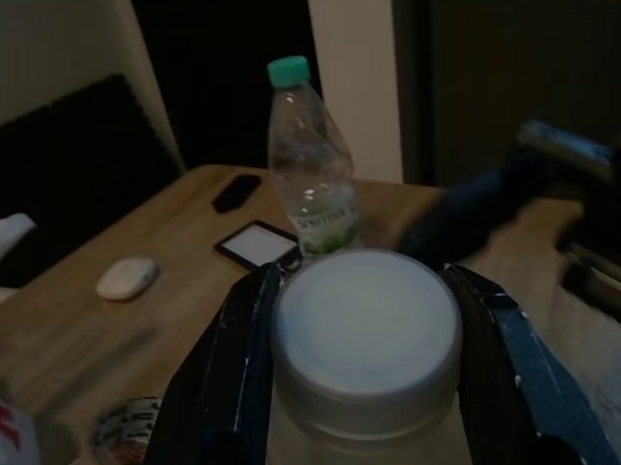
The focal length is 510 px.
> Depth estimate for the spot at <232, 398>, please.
70 mm
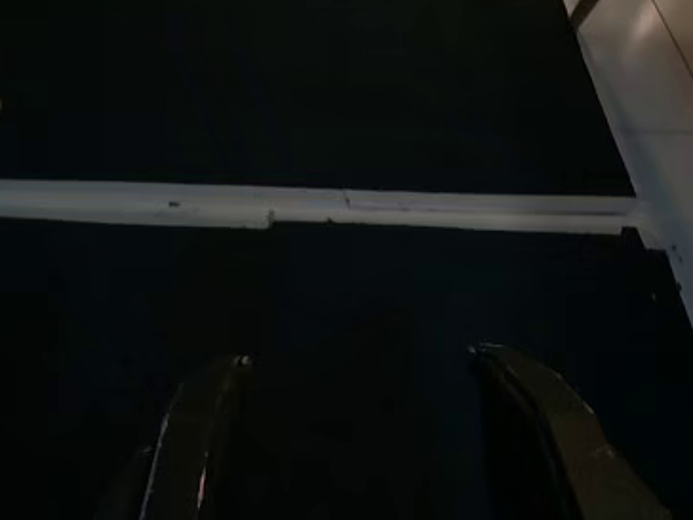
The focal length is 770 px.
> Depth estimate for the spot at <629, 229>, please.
1062 mm
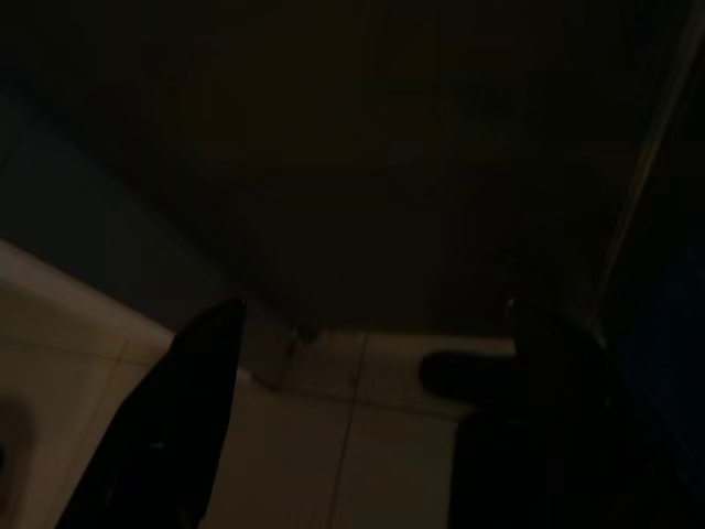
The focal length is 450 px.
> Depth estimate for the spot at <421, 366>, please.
715 mm
